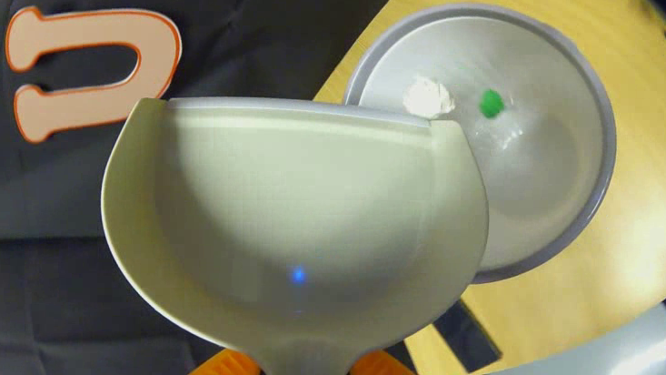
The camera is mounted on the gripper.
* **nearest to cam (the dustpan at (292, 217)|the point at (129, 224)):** The point at (129, 224)
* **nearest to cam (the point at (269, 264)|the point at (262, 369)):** The point at (262, 369)
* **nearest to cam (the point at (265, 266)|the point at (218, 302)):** The point at (218, 302)
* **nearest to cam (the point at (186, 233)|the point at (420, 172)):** The point at (186, 233)
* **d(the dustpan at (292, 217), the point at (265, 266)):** 32 mm
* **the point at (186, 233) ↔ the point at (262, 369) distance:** 88 mm
